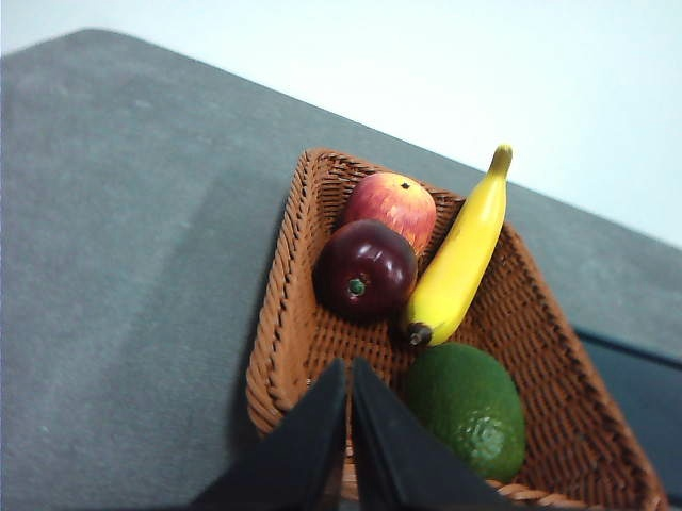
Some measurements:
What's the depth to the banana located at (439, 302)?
11.9 in.
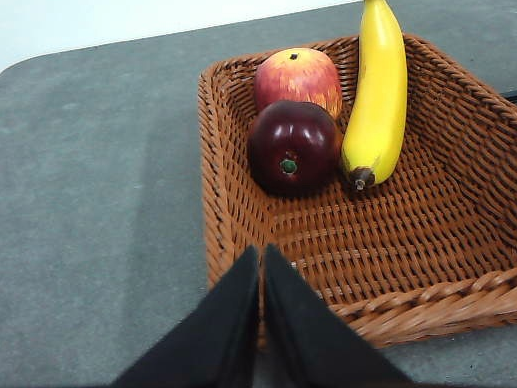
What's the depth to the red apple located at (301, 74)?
13.2 in.
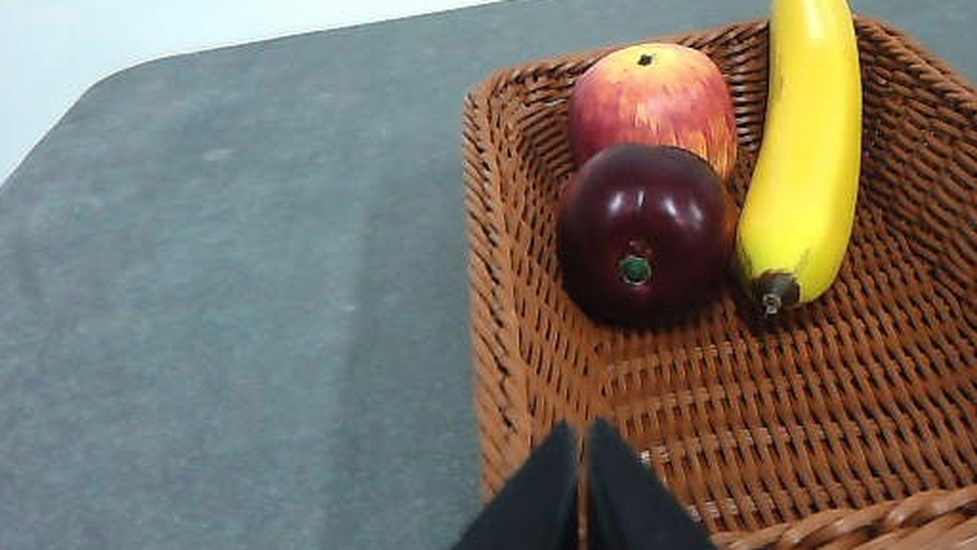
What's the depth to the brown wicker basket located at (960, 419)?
10.3 in.
